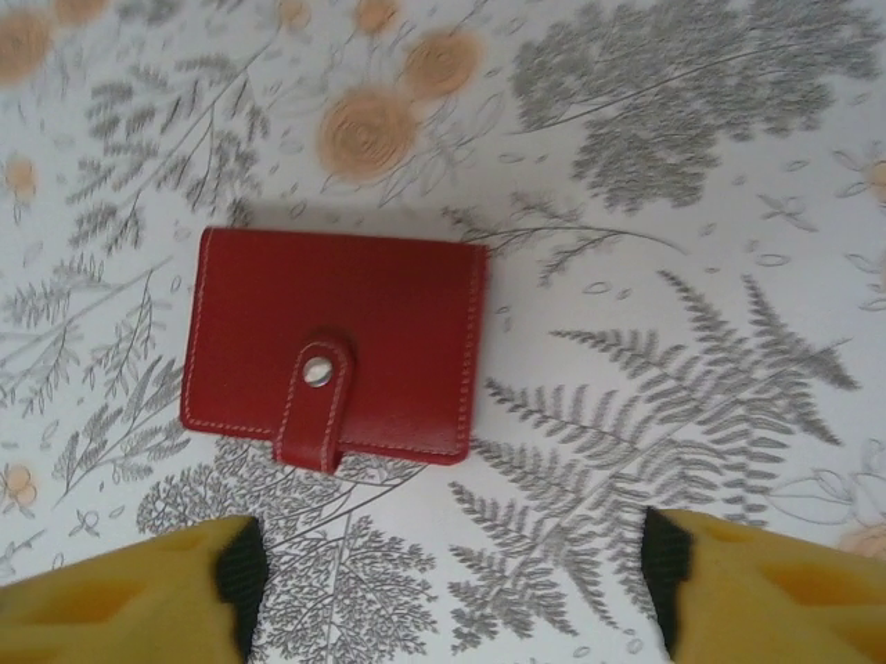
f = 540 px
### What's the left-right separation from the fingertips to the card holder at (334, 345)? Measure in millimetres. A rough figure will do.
38 millimeters to the left

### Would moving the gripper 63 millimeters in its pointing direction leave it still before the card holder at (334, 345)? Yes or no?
Yes

